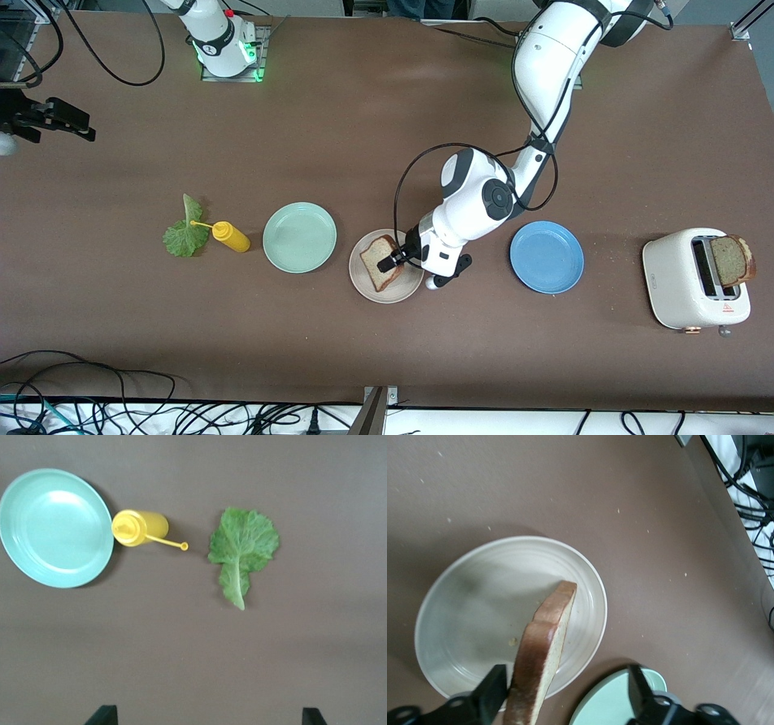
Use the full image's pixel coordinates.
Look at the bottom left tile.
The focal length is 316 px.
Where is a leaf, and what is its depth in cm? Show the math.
Position in the image: (241, 550)
Opposite edges: (220, 585), (260, 513)
Apparent span = √((260 - 220)² + (585 - 513)²) = 82 px
Physical span ≈ 14.1 cm
Distance = focal length × physical span / apparent span = 316 × 14.1 / 82 = 54.3 cm
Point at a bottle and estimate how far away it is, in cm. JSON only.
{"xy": [141, 528], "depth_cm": 41.2}
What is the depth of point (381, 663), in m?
0.611
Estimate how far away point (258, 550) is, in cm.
54.8
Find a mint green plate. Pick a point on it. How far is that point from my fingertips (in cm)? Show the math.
Where the fingertips would meet: pixel (212, 715), depth ≈ 16.4 cm
Mint green plate: pixel (54, 528), depth ≈ 55.2 cm
Ahead = object depth - fingertip depth = 55.2 - 16.4 = 38.8 cm
Right of the fingertips ≈ -30.7 cm
Down from the fingertips ≈ -18.8 cm
Distance = √(ahead² + right² + down²) = √(38.8² + (-30.7)² + (-18.8)²) = 52.9 cm
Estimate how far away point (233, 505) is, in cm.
54.2
